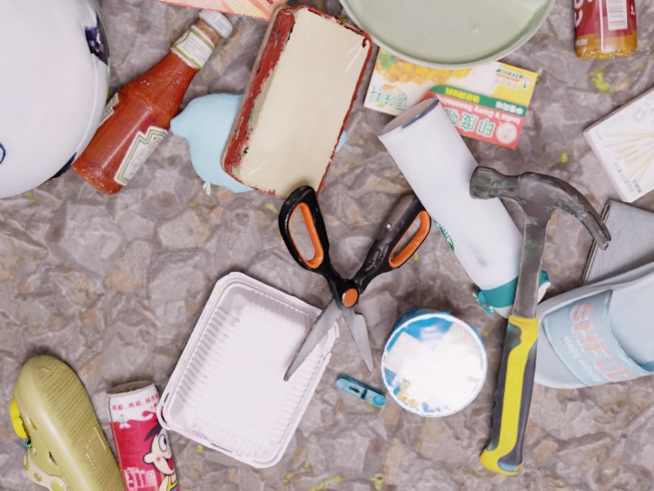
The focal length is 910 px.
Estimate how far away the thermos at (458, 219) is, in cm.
88.0
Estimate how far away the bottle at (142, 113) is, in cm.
88.3
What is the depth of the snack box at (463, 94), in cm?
89.6
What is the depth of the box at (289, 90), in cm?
83.1
